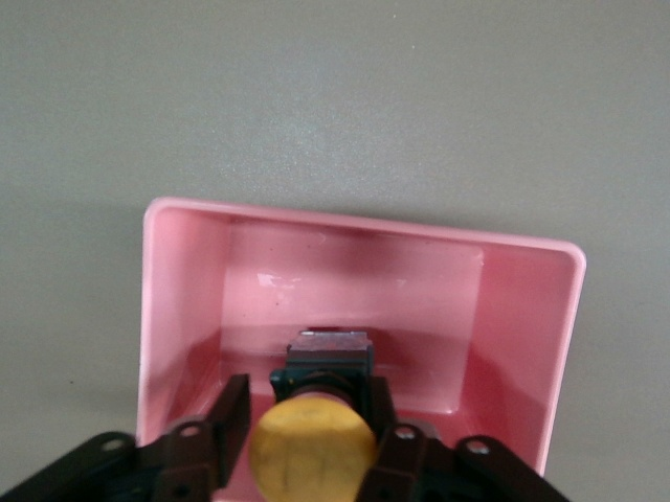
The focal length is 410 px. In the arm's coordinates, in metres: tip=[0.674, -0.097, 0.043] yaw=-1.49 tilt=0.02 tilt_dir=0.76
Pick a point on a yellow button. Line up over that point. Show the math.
Yellow button: pixel (314, 448)
Spot straight below the gripper: (310, 399)
Error right in the image ≈ 0.005 m
Error up in the image ≈ 0.010 m (as if seen from straight overhead; perspective puts the point's pixel below the landing spot)
Image right, in the arm's axes = (cos(yaw), sin(yaw)) = (cos(-1.49), sin(-1.49)) = (0.081, -0.997)
Image up, in the arm's axes = (-sin(yaw), cos(yaw)) = (0.997, 0.081)
Move = error right * image right + error up * image up = 0.005 * (0.081, -0.997) + 0.010 * (0.997, 0.081) = (0.010, -0.004) m
New position = tip + move = (0.674, -0.097) + (0.010, -0.004) = (0.684, -0.101) m
Length of the move = sqrt(0.010^2 + (-0.004)^2) = 0.011 m
Lined up already (within 0.02 m)? 0.011 < 0.02, so yes
